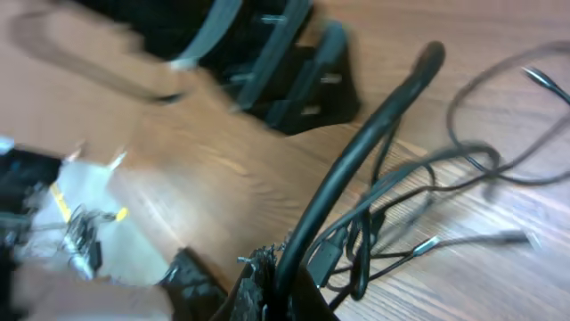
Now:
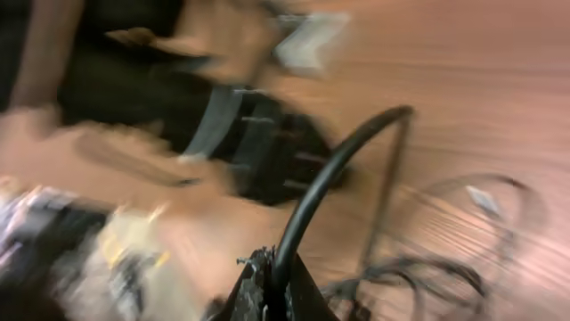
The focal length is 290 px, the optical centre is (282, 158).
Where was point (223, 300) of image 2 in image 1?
[190, 252]
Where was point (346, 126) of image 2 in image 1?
hidden
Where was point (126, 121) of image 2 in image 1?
moved
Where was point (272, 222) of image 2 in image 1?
[247, 171]
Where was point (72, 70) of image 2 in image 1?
out of view
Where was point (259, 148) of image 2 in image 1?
[264, 42]
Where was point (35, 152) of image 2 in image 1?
out of view
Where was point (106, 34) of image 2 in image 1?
out of view
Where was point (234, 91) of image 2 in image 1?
out of view
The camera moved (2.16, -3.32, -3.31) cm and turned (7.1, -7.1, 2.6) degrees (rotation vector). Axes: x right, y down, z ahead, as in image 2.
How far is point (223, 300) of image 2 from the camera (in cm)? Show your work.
Match in image 1: (190, 252)
Lens distortion: small
Without the rotation = (190, 252) rotated by (-7.1, 7.1, -2.6) degrees = (230, 293)
Disparity in x = 230 - 223 = 7 px, too small to triangulate
Depth by eye ≈ 61.3 cm
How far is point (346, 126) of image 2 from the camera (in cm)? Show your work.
Match in image 1: hidden, so can't triangulate
Depth by eye ≈ 55.6 cm
